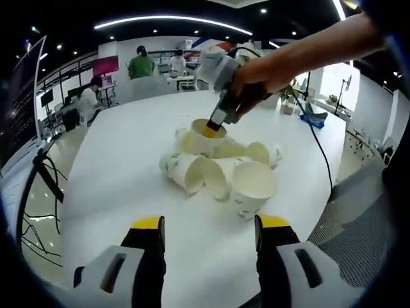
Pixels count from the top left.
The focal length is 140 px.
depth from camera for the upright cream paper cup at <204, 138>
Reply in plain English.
249 mm.

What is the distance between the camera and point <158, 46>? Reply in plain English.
Close to 3253 mm.

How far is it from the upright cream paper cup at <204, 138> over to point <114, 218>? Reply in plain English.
It comes to 238 mm.

